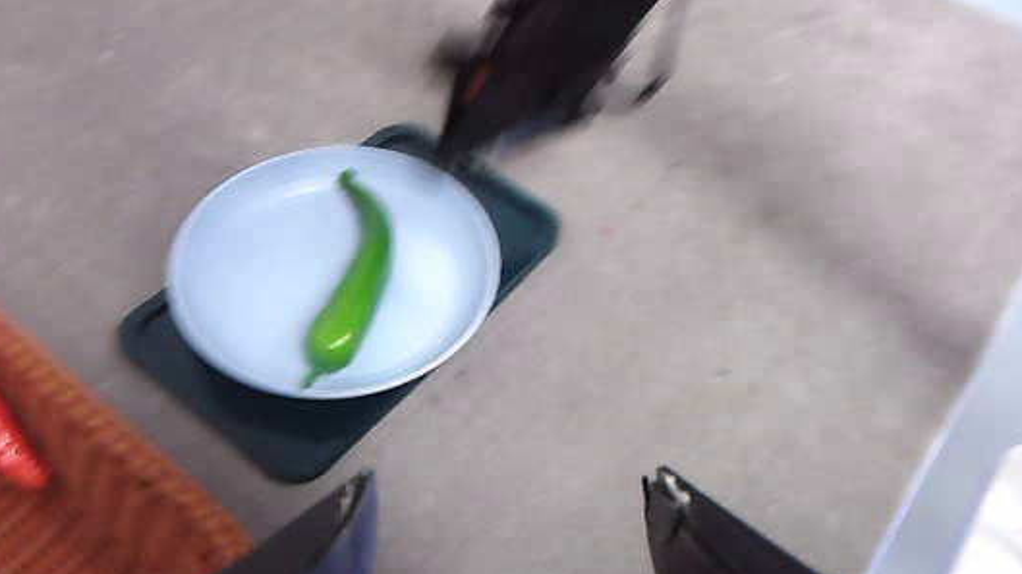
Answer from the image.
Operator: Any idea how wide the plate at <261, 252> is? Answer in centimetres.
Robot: 20.6 centimetres.
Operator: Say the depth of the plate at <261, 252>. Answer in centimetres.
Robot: 58.3 centimetres.
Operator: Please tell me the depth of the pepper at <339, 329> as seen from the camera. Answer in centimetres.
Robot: 52.4 centimetres.
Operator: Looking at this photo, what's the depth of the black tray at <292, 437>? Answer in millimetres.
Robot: 505 millimetres.
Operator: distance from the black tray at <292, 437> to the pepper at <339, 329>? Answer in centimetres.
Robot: 6.9 centimetres.
